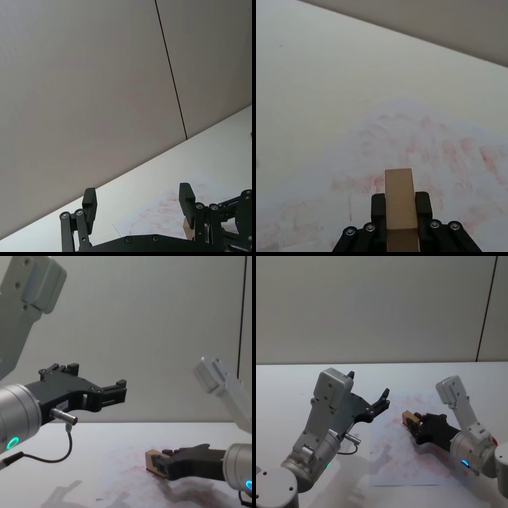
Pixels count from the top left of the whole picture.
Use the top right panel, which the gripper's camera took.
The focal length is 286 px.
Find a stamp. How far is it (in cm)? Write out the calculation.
Position in the image: (400, 209)
Edge pixels: (386, 214), (416, 212)
Span in pixels = sqrt((416 - 386)^2 + (214 - 212)^2) = 30 px
Real span: about 1.7 cm
Depth = focal length * real span / span in pixels = 286 * 1.7 / 30 = 16.2 cm
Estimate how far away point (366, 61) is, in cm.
36.4
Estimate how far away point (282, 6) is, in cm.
48.8
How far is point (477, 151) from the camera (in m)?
0.258
